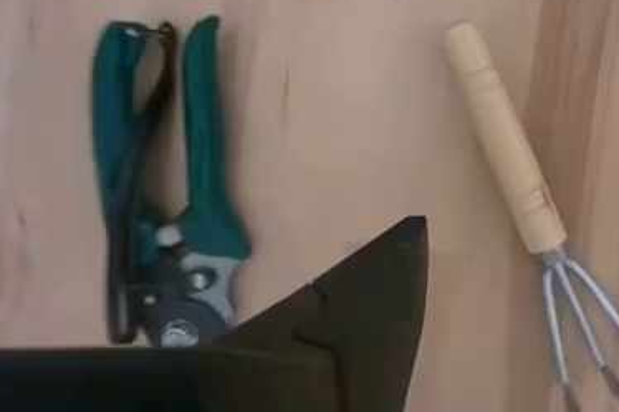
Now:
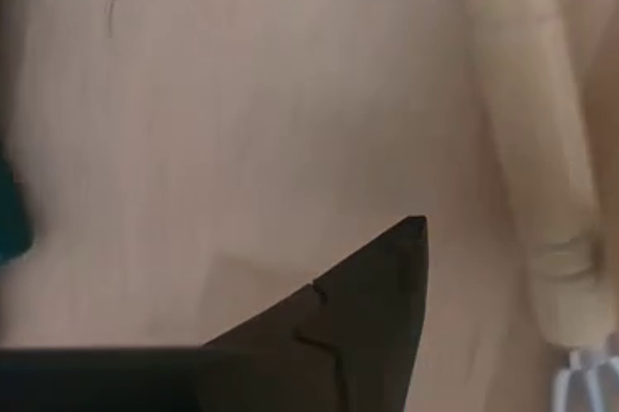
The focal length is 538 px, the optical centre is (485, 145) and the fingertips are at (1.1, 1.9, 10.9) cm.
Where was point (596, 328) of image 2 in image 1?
[554, 239]
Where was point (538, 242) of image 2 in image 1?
[514, 195]
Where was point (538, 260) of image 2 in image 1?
[516, 205]
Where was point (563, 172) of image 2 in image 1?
[519, 156]
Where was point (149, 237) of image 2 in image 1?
[311, 236]
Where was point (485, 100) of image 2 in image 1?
[474, 128]
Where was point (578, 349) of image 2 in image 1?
[546, 253]
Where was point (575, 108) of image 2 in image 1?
[518, 123]
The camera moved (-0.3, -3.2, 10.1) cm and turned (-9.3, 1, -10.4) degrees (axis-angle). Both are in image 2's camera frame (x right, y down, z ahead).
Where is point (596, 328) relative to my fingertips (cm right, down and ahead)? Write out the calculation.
Same point in image 1: (554, 239)
Lens distortion: small
Without the rotation = (554, 239) rotated by (9.3, -1, 10.4) degrees = (534, 161)
Disparity in y = 161 - 328 = -167 px
Pixels from centre = 161 - 145 = 16 px
Depth = (focal length · move down - pixels from centre · move ahead) / disparity = (538 · (-3.2) - 16 · 10.1) / (-167) = (-1721.6 - 161.6) / (-167) = -1883.2 / (-167) = 11.3 cm
Right of the camera = (x - centre x) · depth / focal length = (596 - 485) · 11.3 / 538 = 2.3 cm
Down from the camera = (y - centre y) · depth / focal length = (328 - 145) · 11.3 / 538 = 3.8 cm
From the fingertips = (right, down, depth) - fingertips = (2.3, 3.8, 11.3) - (1.1, 1.9, 10.9) = (1.2, 1.9, 0.4) cm
Would the fingertips close on that exact spot? no
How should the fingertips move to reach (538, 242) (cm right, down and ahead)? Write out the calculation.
Same point in image 1: (514, 195)
Lens distortion: small
Without the rotation = (514, 195) rotated by (9.3, -1, 10.4) degrees = (503, 111)
Disparity in y = 111 - 242 = -131 px
Pixels from centre = 111 - 145 = -34 px
Depth = (focal length · move down - pixels from centre · move ahead) / disparity = (538 · (-3.2) - (-34) · 10.1) / (-131) = (-1721.6 - (-343.4)) / (-131) = -1378.2 / (-131) = 10.5 cm
Right of the camera = (x - centre x) · depth / focal length = (538 - 485) · 10.5 / 538 = 1.0 cm
Down from the camera = (y - centre y) · depth / focal length = (242 - 145) · 10.5 / 538 = 1.9 cm
From the fingertips = (right, down, depth) - fingertips = (1.0, 1.9, 10.5) - (1.1, 1.9, 10.9) = (-0.1, 0.0, -0.4) cm
Would the fingertips close on that exact spot? yes
